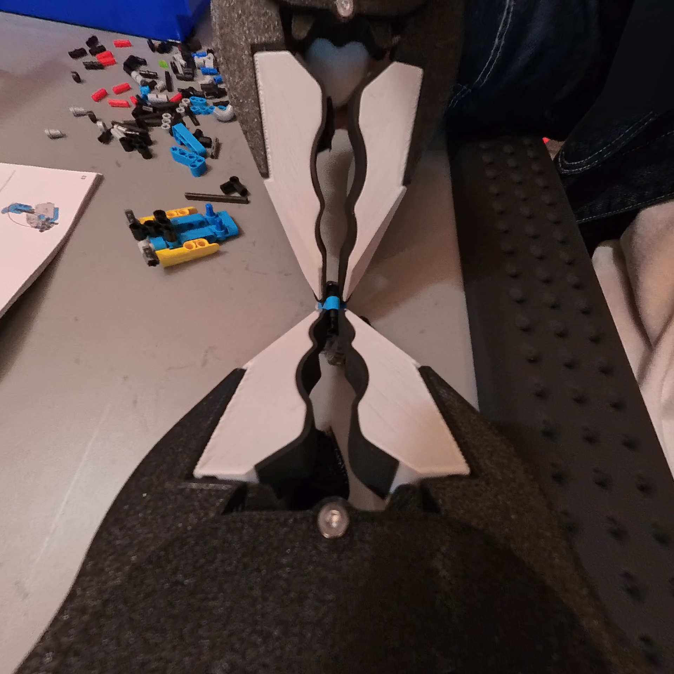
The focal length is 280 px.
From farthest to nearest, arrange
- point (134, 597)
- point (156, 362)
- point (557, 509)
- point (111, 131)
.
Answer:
point (111, 131), point (156, 362), point (557, 509), point (134, 597)

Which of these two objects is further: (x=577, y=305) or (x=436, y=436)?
(x=577, y=305)

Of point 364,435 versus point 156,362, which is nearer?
point 364,435

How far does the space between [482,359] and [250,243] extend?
182 millimetres

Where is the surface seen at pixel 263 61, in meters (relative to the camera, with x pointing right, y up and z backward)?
(-0.027, 0.101, -0.104)

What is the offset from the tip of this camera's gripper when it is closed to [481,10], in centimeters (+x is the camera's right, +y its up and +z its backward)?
(10.4, 22.0, -5.0)

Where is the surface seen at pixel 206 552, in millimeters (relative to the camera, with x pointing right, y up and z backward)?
(-22, -36, -47)

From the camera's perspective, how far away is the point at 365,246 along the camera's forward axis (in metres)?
0.137

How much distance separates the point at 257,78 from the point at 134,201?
16.5cm

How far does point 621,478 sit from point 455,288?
0.466 ft

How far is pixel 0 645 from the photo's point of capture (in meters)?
0.111

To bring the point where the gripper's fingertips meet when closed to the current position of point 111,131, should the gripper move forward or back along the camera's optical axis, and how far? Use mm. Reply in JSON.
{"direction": "forward", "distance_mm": 84}

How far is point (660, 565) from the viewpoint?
0.131 metres

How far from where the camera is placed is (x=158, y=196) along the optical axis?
22.0 cm

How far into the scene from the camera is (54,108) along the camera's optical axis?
0.250m

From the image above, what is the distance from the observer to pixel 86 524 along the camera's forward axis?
13.0cm

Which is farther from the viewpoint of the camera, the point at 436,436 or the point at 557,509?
the point at 557,509

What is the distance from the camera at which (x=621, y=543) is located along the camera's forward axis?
0.133 metres

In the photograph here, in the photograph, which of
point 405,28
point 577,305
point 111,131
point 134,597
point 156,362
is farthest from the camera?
point 111,131

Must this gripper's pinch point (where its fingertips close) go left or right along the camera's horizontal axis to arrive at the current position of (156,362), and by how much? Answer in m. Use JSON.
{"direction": "left", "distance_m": 0.106}

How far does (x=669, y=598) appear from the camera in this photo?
12.6 centimetres

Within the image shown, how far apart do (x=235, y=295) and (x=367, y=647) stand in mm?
183

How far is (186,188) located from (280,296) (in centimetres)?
12.7

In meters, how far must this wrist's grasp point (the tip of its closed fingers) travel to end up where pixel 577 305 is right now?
0.173

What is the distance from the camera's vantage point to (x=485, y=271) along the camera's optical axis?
0.205 meters

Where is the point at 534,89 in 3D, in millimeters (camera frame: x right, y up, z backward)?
(166, 208, -238)

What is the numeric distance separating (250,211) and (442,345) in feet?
0.586
